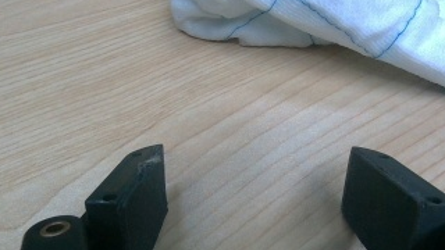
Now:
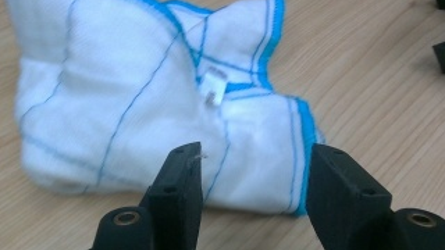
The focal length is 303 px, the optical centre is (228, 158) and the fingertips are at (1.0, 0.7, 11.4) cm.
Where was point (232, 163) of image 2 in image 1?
[421, 21]
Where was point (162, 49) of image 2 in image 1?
out of view
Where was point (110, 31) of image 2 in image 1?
out of view
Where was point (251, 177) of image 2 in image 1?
[436, 38]
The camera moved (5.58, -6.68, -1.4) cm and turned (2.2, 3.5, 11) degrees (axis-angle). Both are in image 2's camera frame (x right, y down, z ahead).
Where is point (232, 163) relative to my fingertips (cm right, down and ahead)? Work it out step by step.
Match in image 1: (421, 21)
Lens distortion: small
Without the rotation = (421, 21) rotated by (-2.2, -3.5, -11) degrees = (366, 8)
Shift in y = 8 - 163 = -155 px
Pixels from centre = 8 - 158 = -150 px
Depth = (focal length × move down - pixels from centre × move ahead) / shift = (303 × (-6.68) - (-150) × (-1.4)) / (-155) = (-2024.04 - 210) / (-155) = -2234.04 / (-155) = 14.4 cm
Right of the camera = (x - centre x) × depth / focal length = (232 - 228) × 14.4 / 303 = 0.2 cm
Down from the camera = (y - centre y) × depth / focal length = (163 - 158) × 14.4 / 303 = 0.2 cm
Offset = (right, down, depth) - fingertips = (0.2, 0.2, 14.4) - (1.0, 0.7, 11.4) = (-0.8, -0.5, 3.0) cm
Between the fingers? no
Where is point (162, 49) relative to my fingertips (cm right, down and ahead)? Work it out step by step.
Match in image 1: out of view, so can't triangulate
Depth by eye ≈ 14.5 cm
Right of the camera = (x - centre x) × depth / focal length = (162 - 228) × 14.5 / 303 = -3.2 cm
Down from the camera = (y - centre y) × depth / focal length = (49 - 158) × 14.5 / 303 = -5.2 cm
Offset = (right, down, depth) - fingertips = (-3.2, -5.2, 14.5) - (1.0, 0.7, 11.4) = (-4.2, -5.9, 3.1) cm
Between the fingers? no
